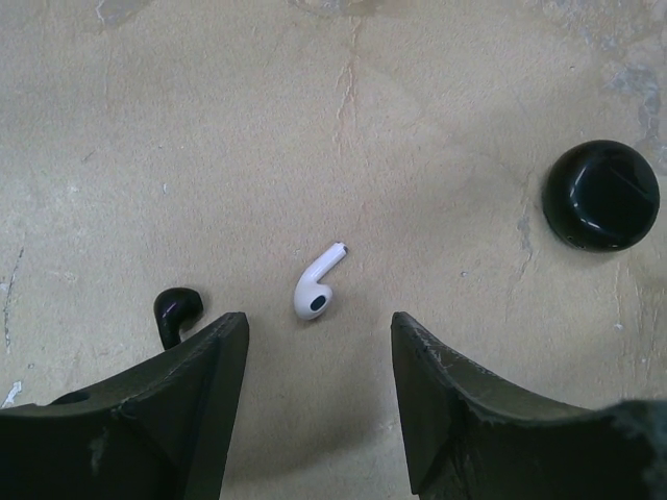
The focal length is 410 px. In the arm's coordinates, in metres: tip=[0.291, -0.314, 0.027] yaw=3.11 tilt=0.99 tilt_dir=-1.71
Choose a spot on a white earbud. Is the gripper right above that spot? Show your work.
White earbud: pixel (316, 282)
Where the gripper would land: (315, 321)
Gap right in the picture ~ 0.001 m
Gap up in the picture ~ 0.015 m
Picture right, in the arm's axes = (cos(yaw), sin(yaw)) = (cos(3.11), sin(3.11)) = (-1.000, 0.032)
Picture up, in the arm's axes = (-sin(yaw), cos(yaw)) = (-0.032, -1.000)
Move = gap right * picture right + gap up * picture up = 0.001 * (-1.000, 0.032) + 0.015 * (-0.032, -1.000) = (-0.001, -0.015) m
Target = tip + move = (0.291, -0.314) + (-0.001, -0.015) = (0.290, -0.329) m
Length of the move = sqrt((-0.001)**2 + (-0.015)**2) = 0.015 m
Lined up (within 0.02 m)? 0.015 < 0.02, so yes
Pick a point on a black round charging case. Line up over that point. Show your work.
Black round charging case: pixel (601, 195)
Where the gripper would land: (315, 321)
Gap right in the picture ~ 0.119 m
Gap up in the picture ~ 0.053 m
Picture right, in the arm's axes = (cos(yaw), sin(yaw)) = (cos(3.11), sin(3.11)) = (-1.000, 0.032)
Picture up, in the arm's axes = (-sin(yaw), cos(yaw)) = (-0.032, -1.000)
Move = gap right * picture right + gap up * picture up = 0.119 * (-1.000, 0.032) + 0.053 * (-0.032, -1.000) = (-0.121, -0.049) m
Target = tip + move = (0.291, -0.314) + (-0.121, -0.049) = (0.170, -0.363) m
Length of the move = sqrt((-0.121)**2 + (-0.049)**2) = 0.131 m
Lined up before moving (within 0.02 m)? 0.131 >= 0.02, so no
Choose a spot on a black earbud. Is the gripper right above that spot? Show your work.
Black earbud: pixel (177, 309)
Where the gripper would land: (315, 321)
Gap right in the picture ~ -0.048 m
Gap up in the picture ~ 0.004 m
Picture right, in the arm's axes = (cos(yaw), sin(yaw)) = (cos(3.11), sin(3.11)) = (-1.000, 0.032)
Picture up, in the arm's axes = (-sin(yaw), cos(yaw)) = (-0.032, -1.000)
Move = gap right * picture right + gap up * picture up = -0.048 * (-1.000, 0.032) + 0.004 * (-0.032, -1.000) = (0.048, -0.006) m
Target = tip + move = (0.291, -0.314) + (0.048, -0.006) = (0.339, -0.320) m
Length of the move = sqrt(0.048**2 + (-0.006)**2) = 0.048 m
Lined up (within 0.02 m)? 0.048 >= 0.02, so no
